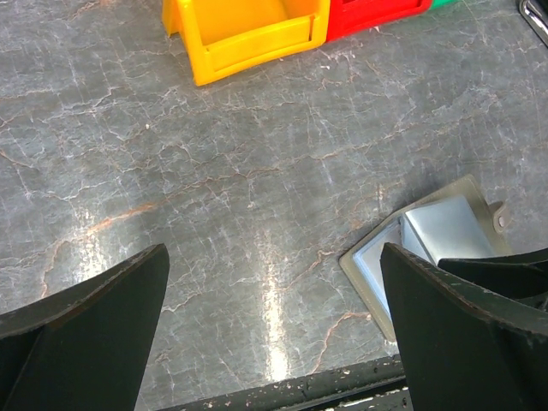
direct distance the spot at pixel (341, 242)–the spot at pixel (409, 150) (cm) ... 12.2
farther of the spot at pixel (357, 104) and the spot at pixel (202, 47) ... spot at pixel (357, 104)
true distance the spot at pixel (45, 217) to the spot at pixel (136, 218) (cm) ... 6.3
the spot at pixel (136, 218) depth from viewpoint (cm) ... 29.6
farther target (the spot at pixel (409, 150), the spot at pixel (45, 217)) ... spot at pixel (409, 150)
